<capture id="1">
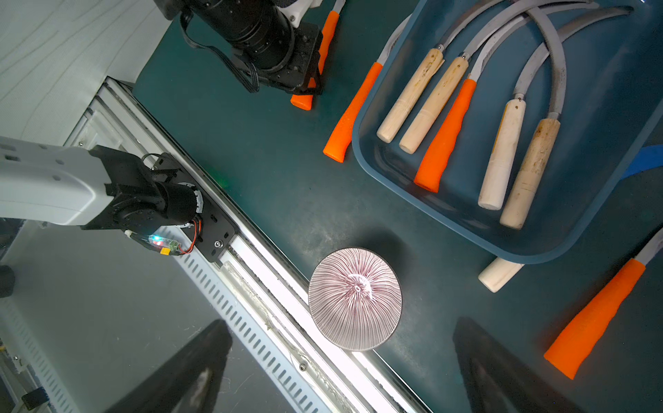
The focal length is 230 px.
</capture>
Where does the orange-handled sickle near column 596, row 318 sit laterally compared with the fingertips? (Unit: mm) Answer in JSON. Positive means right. {"right_mm": 295}
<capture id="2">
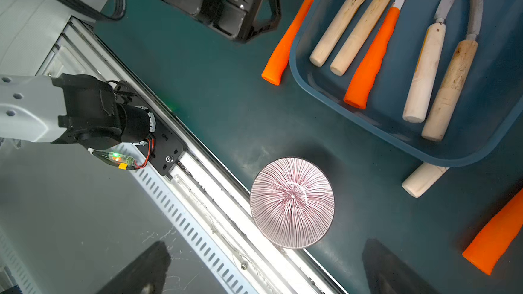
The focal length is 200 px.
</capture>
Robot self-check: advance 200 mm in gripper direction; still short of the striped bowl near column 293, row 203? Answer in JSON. {"result": false}
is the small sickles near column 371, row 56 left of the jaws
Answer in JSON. {"result": false}
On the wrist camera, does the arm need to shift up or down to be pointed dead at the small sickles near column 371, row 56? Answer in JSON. {"result": "up"}
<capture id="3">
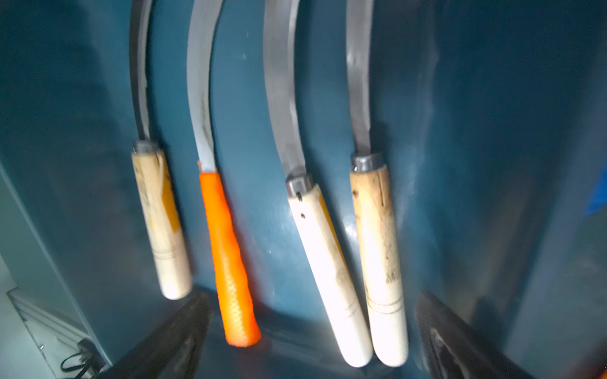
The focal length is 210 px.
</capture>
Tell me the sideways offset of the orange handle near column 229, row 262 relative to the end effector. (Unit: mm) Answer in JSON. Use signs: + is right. {"right_mm": -61}
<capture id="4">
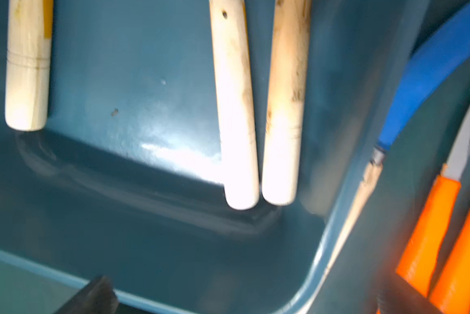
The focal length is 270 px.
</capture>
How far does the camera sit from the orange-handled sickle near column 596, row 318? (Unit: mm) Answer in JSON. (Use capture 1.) {"result_mm": 263}
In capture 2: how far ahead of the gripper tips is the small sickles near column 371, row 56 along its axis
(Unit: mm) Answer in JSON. {"result_mm": 245}
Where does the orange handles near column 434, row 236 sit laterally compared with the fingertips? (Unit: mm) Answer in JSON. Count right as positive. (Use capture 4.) {"right_mm": 130}
